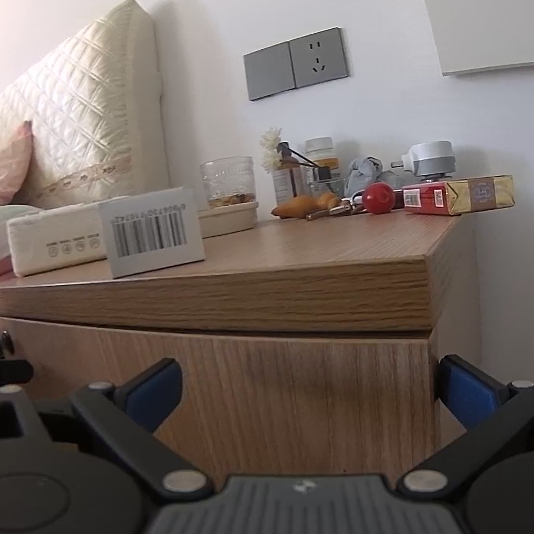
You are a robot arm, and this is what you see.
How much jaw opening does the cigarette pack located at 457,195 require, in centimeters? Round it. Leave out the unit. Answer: 2
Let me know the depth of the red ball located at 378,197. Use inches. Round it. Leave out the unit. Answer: 14
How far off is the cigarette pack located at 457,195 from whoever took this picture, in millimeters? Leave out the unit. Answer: 240
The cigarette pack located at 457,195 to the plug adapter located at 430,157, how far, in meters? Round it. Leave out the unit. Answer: 0.27
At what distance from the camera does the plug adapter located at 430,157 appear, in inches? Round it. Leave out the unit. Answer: 19
